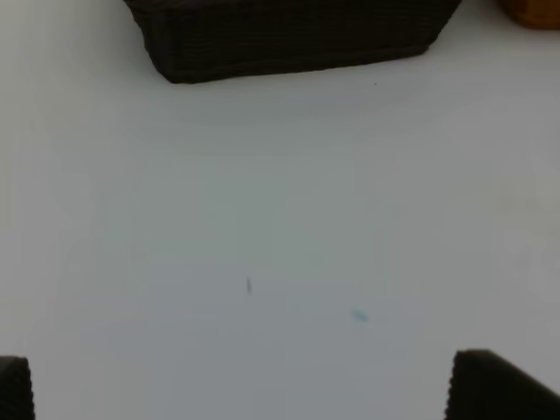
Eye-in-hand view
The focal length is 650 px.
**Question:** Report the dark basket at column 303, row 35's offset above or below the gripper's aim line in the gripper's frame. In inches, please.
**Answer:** Up by 0.2 in

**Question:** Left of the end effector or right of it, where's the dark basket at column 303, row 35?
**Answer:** Right

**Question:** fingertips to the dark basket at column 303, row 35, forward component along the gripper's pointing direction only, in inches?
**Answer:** 16.7 in

